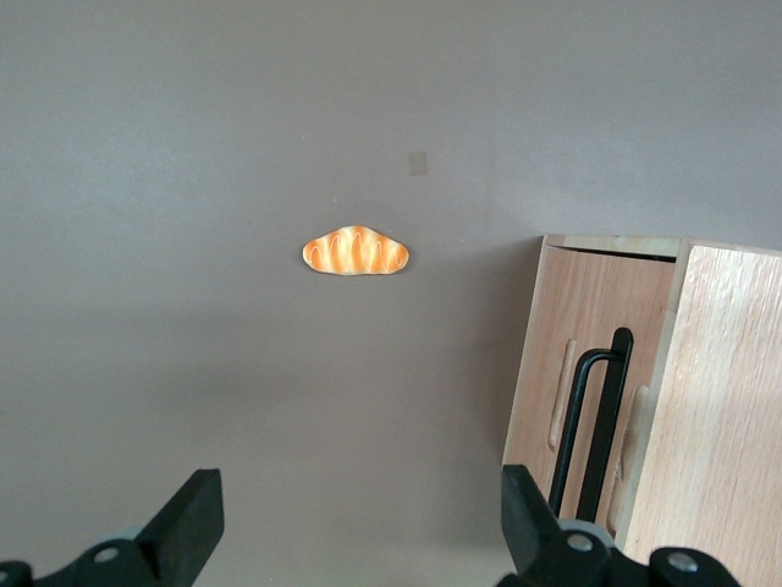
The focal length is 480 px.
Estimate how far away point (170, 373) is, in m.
0.66
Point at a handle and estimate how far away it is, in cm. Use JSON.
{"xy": [617, 357], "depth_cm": 38.2}
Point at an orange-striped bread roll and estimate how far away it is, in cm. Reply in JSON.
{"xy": [351, 250], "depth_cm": 59.9}
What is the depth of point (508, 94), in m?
0.61
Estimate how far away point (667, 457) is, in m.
0.33
